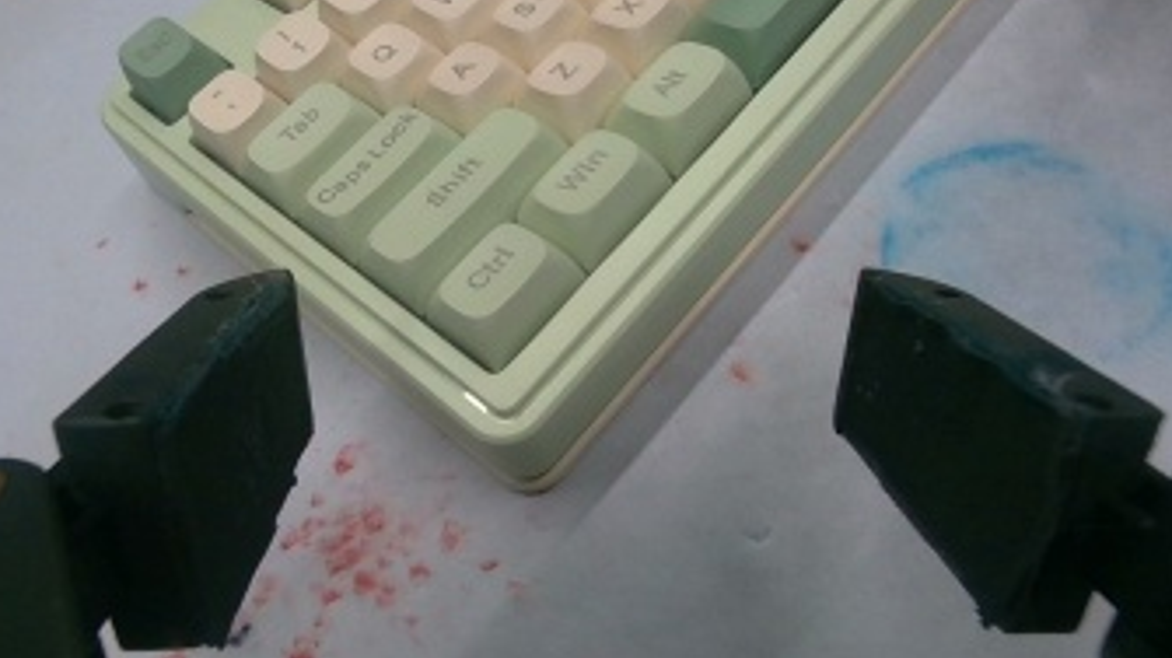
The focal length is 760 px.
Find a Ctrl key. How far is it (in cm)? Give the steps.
Position in the image: (505, 288)
Endpoints: (455, 345), (548, 241)
Size in pixels = √((548 - 455)² + (345 - 241)²) = 140 px
Actual size ≈ 2.3 cm
Depth = focal length · actual size / size in pixels = 760 · 2.3 / 140 = 12.5 cm
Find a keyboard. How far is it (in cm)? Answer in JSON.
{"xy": [505, 134], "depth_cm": 13.5}
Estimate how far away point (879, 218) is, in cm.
14.1
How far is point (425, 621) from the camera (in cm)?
12.9
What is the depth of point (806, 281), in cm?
13.9
